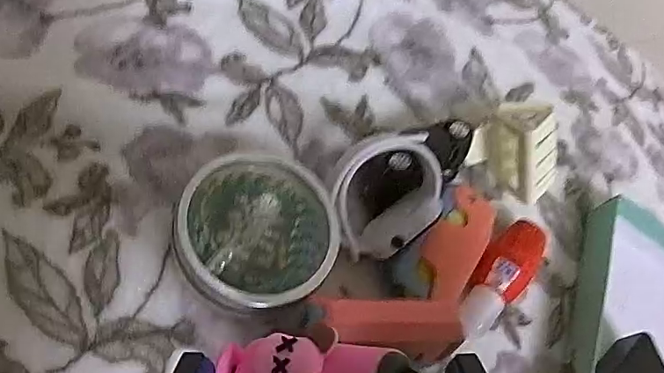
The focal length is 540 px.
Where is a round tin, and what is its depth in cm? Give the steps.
Position in the image: (256, 237)
Edge pixels: (176, 258), (329, 203)
Apparent size = √((329 − 176)² + (258 − 203)²) = 163 px
Actual size ≈ 7.0 cm
Depth = focal length × actual size ÷ apparent size = 540 × 7.0 ÷ 163 = 23.2 cm
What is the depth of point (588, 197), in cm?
33.5
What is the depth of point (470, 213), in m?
0.272
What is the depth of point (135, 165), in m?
0.244
